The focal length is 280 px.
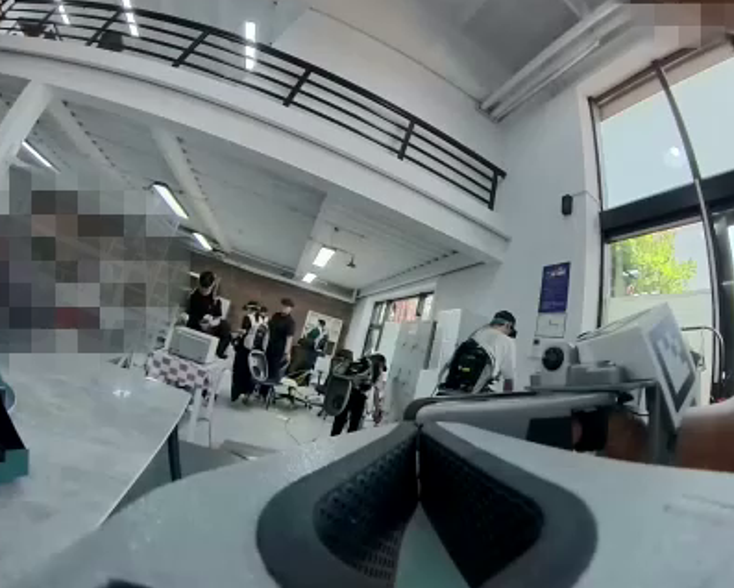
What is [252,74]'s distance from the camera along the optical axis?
2491 mm

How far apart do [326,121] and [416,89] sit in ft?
5.087

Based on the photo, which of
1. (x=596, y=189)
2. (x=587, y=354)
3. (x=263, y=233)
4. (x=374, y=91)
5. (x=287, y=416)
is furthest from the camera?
(x=263, y=233)

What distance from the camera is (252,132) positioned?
88.17 inches

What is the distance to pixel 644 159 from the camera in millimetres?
1787

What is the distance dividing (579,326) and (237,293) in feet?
19.383

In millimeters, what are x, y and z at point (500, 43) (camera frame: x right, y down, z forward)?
(1753, -3640, 2868)

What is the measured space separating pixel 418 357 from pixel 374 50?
4154 mm

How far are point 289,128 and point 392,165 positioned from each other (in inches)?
40.11

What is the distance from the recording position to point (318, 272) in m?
5.984

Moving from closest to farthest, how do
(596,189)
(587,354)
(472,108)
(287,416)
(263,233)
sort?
(587,354)
(596,189)
(472,108)
(287,416)
(263,233)

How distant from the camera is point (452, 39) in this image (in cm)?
302.9

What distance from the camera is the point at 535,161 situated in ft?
9.322

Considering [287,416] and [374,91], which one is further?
[287,416]

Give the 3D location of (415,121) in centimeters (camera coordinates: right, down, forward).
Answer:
(52.1, -209.1, 299.8)

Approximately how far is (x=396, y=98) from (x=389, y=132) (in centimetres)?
71.5

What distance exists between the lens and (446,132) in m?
3.302

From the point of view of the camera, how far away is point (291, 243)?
5.229 meters

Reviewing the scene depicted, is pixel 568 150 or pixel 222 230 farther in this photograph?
pixel 222 230

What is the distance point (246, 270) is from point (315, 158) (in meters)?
4.122

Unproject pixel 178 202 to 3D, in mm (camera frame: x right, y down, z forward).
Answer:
(-2891, -1350, 3843)

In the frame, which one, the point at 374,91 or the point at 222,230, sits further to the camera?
the point at 222,230

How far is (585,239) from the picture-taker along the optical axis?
6.591ft
